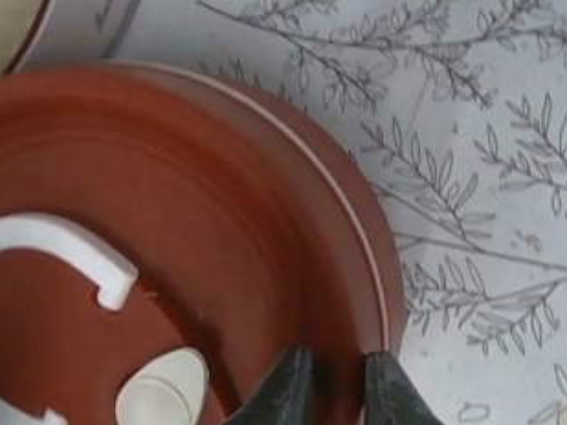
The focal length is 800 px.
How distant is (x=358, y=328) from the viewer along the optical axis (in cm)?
14.6

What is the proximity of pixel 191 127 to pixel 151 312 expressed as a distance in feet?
0.116

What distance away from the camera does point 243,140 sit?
0.473ft

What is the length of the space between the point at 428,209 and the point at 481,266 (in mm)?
19

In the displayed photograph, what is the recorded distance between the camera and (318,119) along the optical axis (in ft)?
0.662

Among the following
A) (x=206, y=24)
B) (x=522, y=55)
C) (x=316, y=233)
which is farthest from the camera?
(x=206, y=24)

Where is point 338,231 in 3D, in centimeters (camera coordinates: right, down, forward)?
(1.1, 0.4, 15.0)

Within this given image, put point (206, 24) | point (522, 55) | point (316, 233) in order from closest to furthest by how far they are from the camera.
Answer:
point (316, 233) → point (522, 55) → point (206, 24)

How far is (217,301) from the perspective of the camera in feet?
0.490

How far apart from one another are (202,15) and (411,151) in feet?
0.208

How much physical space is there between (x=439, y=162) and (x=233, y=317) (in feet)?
0.239

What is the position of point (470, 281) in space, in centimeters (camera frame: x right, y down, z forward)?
(4.7, 1.7, 19.6)

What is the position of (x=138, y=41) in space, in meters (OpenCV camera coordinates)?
(-0.037, -0.044, 0.213)

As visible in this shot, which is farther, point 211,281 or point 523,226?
point 523,226

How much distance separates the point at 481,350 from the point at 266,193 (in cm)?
8.5

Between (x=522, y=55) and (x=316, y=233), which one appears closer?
(x=316, y=233)

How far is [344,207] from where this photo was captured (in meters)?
0.157

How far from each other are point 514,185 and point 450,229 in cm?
1.9

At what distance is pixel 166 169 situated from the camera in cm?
14.9

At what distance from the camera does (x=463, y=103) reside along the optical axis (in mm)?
190

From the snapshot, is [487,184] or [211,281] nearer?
[211,281]

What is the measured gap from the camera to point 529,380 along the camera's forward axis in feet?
0.639

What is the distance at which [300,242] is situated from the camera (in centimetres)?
14.3
